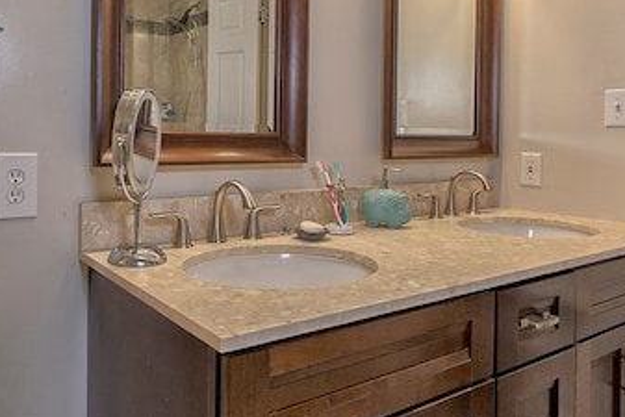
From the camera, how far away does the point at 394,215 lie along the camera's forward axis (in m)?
1.51

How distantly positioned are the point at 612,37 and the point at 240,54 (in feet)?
3.79

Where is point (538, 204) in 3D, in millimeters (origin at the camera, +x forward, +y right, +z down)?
(1955, 723, -29)

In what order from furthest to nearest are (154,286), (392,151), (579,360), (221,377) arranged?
(392,151) → (579,360) → (154,286) → (221,377)

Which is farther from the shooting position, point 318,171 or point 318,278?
point 318,171

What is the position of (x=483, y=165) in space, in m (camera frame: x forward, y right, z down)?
(2.00, 0.57, -0.16)

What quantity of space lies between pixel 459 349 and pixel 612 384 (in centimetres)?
60

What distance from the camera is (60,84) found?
3.15 feet

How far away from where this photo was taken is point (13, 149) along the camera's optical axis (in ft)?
3.01

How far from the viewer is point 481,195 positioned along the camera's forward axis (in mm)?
1939

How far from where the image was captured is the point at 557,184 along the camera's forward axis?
6.25 feet

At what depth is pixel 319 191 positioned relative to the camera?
1.45m

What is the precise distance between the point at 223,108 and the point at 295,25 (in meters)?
0.30

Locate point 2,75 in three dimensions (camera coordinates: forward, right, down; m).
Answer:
(0.88, -0.59, -0.25)

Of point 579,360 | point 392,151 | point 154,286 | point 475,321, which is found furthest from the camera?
point 392,151

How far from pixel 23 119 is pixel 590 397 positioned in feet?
4.42

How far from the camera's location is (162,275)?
934 millimetres

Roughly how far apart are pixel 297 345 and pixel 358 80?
3.19 ft

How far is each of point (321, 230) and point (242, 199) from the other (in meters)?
0.20

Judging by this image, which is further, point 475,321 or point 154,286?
point 475,321

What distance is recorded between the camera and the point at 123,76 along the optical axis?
3.40ft

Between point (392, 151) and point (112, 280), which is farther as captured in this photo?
point (392, 151)

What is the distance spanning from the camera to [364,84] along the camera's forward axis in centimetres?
157
